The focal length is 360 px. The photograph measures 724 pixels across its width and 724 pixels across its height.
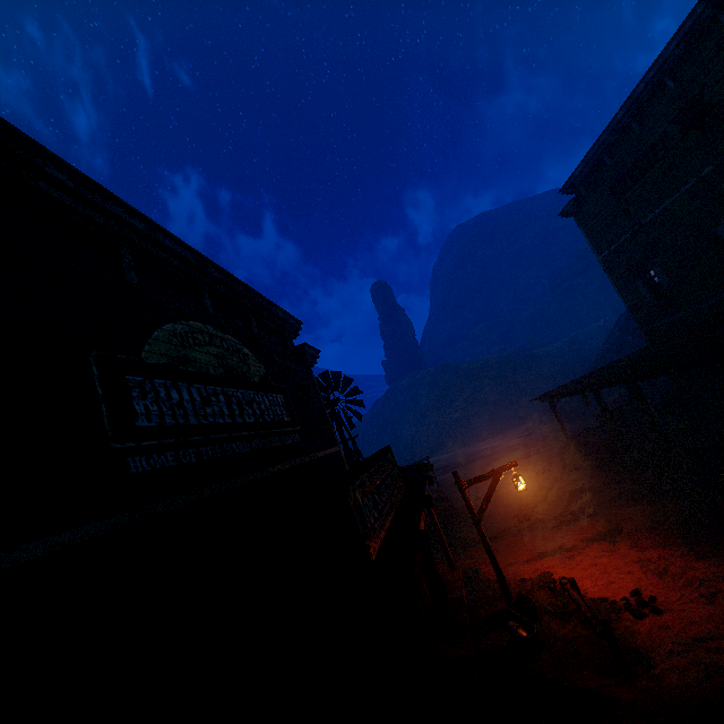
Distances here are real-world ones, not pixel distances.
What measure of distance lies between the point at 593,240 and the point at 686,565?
15.0 metres

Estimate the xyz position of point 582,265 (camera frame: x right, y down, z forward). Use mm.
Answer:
(45624, -20056, 75062)

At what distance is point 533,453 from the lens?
25.3 metres

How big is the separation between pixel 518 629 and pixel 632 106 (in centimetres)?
1736

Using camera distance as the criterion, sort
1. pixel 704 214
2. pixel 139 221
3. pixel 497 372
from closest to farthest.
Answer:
pixel 139 221
pixel 704 214
pixel 497 372

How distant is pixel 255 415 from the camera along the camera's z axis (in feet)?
21.7

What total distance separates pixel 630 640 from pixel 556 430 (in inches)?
1069

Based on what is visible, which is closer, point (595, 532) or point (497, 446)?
point (595, 532)

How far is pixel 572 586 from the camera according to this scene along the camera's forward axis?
7.24 meters

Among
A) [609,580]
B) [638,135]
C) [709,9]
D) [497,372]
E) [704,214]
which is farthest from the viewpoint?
[497,372]

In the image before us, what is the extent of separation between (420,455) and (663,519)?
1723 inches

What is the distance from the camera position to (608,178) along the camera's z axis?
15695 millimetres

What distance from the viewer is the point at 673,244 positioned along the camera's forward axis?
13992mm

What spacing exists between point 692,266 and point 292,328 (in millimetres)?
15008

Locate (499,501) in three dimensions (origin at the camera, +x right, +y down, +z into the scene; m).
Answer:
(6.61, 6.72, 17.42)

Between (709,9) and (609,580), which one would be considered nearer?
(609,580)

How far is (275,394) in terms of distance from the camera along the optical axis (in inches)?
308

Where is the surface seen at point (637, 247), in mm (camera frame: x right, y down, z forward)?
(11842, -4936, 15562)

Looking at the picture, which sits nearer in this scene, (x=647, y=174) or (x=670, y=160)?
(x=670, y=160)

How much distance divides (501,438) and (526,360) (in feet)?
70.4

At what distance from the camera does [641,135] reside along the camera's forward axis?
44.6 feet

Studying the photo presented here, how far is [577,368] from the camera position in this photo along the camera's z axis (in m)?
50.7

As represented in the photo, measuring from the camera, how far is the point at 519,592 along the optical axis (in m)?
9.09
